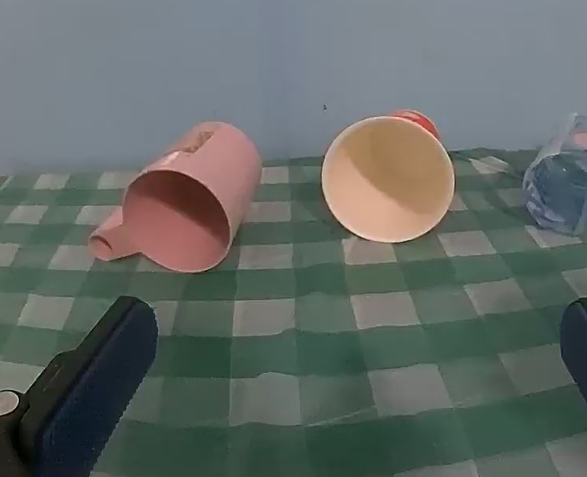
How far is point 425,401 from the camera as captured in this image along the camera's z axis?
0.22 meters

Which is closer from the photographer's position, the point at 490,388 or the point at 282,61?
the point at 490,388

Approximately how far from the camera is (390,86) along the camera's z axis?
426mm

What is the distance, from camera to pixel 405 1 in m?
0.38

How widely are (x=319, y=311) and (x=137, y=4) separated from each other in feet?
0.99

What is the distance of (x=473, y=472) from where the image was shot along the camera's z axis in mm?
183

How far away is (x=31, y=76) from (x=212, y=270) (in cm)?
28.0

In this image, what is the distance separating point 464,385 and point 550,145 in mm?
196

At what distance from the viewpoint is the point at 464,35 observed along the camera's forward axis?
401 mm

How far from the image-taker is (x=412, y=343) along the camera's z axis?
0.25 m

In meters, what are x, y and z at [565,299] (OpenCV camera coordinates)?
(0.166, 0.044, 0.267)

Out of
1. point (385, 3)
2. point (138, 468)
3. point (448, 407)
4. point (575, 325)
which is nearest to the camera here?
point (575, 325)

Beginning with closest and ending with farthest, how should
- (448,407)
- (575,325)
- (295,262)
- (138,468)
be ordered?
(575,325) → (138,468) → (448,407) → (295,262)

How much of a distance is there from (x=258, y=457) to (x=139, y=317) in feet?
0.42

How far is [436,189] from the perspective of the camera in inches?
12.66

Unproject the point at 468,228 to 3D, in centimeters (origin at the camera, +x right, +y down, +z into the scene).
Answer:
(12.9, -0.5, 34.2)

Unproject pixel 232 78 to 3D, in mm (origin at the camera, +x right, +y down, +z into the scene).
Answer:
(-57, -141, 416)

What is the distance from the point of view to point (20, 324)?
0.27m

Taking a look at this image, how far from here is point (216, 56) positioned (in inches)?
15.92

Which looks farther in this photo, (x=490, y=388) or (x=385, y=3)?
(x=385, y=3)

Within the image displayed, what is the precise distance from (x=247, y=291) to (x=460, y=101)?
28.7 cm

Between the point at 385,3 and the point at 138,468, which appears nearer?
the point at 138,468

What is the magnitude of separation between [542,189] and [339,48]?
8.44 inches
